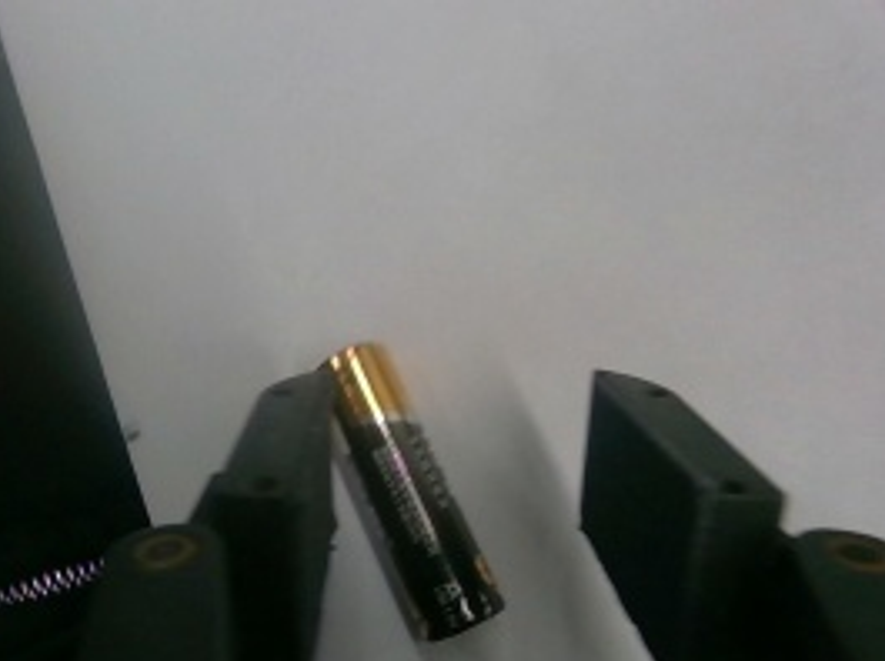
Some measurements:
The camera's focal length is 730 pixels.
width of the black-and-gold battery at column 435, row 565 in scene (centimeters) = 1.2
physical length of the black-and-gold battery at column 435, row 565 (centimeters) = 5.0
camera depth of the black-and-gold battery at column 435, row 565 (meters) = 0.117
